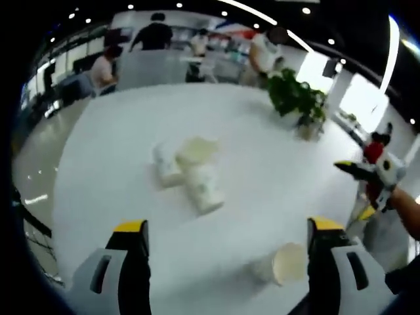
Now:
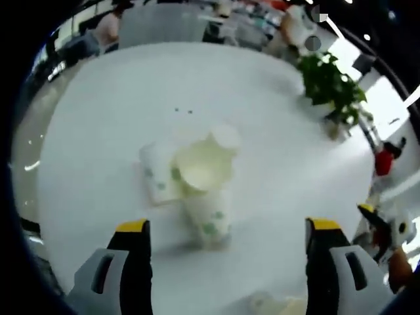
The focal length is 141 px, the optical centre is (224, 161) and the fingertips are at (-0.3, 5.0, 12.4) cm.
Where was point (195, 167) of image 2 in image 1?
[190, 151]
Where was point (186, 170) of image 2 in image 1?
[185, 153]
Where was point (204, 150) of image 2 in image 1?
[195, 143]
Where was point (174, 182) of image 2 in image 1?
[178, 165]
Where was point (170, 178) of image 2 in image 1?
[175, 161]
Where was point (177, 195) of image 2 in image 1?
[180, 171]
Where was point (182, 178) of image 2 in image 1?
[182, 158]
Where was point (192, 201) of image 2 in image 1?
[190, 173]
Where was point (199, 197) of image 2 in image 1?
[194, 168]
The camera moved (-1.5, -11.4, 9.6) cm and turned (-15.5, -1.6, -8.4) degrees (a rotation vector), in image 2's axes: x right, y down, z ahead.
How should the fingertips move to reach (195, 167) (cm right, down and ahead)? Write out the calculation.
Match in image 1: (190, 151)
Lens distortion: small
With the camera's turn undone = (190, 151) rotated by (15.5, 1.6, 8.4) degrees = (197, 106)
Parallax in y = 106 - 167 = -61 px
Pixels from centre = 106 - 161 = -55 px
Depth = (focal length * move down - pixels from centre * move ahead) / parallax = (141 * (-11.4) - (-55) * 9.6) / (-61) = (-1607.4 - (-528)) / (-61) = -1079.4 / (-61) = 17.7 cm
Right of the camera = (x - centre x) * depth / focal length = (195 - 224) * 17.7 / 141 = -3.6 cm
Down from the camera = (y - centre y) * depth / focal length = (167 - 161) * 17.7 / 141 = 0.8 cm
From the fingertips = (right, down, depth) - fingertips = (-3.6, 0.8, 17.7) - (-0.3, 5.0, 12.4) = (-3.3, -4.2, 5.3) cm
Would the fingertips close on that exact spot? no
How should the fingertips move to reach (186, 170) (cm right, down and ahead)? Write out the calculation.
Match in image 1: (185, 153)
Lens distortion: small
With the camera's turn undone = (185, 153) rotated by (15.5, 1.6, 8.4) degrees = (192, 108)
Parallax in y = 108 - 170 = -62 px
Pixels from centre = 108 - 161 = -53 px
Depth = (focal length * move down - pixels from centre * move ahead) / parallax = (141 * (-11.4) - (-53) * 9.6) / (-62) = (-1607.4 - (-508.8)) / (-62) = -1098.6 / (-62) = 17.7 cm
Right of the camera = (x - centre x) * depth / focal length = (186 - 224) * 17.7 / 141 = -4.8 cm
Down from the camera = (y - centre y) * depth / focal length = (170 - 161) * 17.7 / 141 = 1.1 cm
From the fingertips = (right, down, depth) - fingertips = (-4.8, 1.1, 17.7) - (-0.3, 5.0, 12.4) = (-4.5, -3.9, 5.3) cm
Would the fingertips close on that exact spot? no
